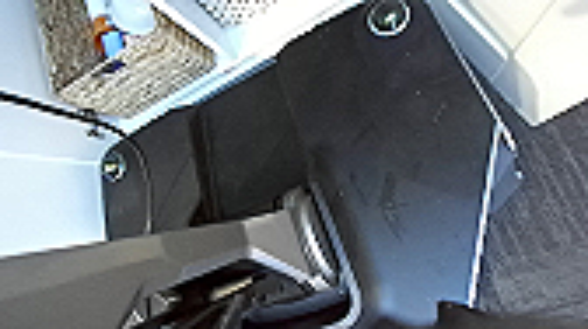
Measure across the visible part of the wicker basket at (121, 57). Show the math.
True size ≈ 37.9 cm
Edge pixels: (47, 57), (211, 57)
Apparent size = 211 − 47 = 164 px
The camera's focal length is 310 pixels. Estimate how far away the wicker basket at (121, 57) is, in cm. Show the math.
Depth = focal length × true size ÷ apparent size = 310 × 37.9 ÷ 164 = 71.6 cm
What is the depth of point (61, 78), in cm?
69.1
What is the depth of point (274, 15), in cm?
70.6
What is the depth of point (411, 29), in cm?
41.3
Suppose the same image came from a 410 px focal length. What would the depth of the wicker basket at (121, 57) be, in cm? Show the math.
Depth = focal length × true size ÷ apparent size = 410 × 37.9 ÷ 164 = 94.8 cm
